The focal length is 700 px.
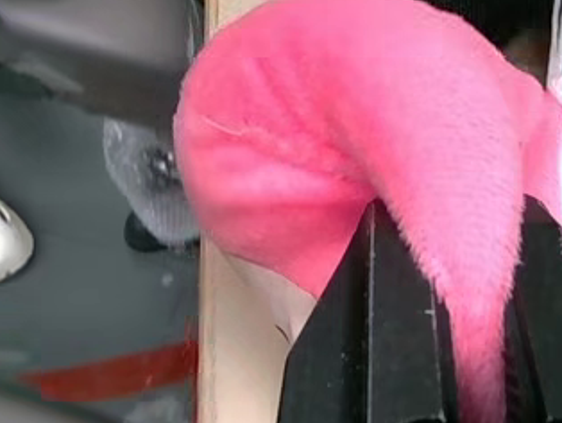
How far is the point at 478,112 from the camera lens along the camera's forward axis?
3.14 inches

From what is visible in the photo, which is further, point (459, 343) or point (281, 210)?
point (281, 210)

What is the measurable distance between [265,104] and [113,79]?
1.033 feet

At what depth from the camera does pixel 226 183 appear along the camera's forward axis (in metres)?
0.112

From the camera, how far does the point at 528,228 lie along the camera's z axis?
0.072 meters

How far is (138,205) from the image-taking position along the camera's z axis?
0.675 metres

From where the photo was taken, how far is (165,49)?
408mm

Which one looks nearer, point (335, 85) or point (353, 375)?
point (353, 375)

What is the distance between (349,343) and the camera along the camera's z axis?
67 millimetres

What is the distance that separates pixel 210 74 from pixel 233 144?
12 millimetres

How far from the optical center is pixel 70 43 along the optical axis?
35.6 centimetres

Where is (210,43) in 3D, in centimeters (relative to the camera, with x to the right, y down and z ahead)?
(-1.1, -2.8, 11.6)

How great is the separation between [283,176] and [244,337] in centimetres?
4.9

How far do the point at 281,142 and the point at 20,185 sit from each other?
0.905 metres

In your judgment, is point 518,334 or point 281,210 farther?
point 281,210

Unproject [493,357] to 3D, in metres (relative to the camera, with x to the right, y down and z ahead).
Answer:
(0.021, 0.014, 0.067)

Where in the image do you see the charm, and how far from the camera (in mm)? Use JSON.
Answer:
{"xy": [351, 137], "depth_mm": 90}

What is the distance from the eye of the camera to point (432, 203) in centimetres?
7.3
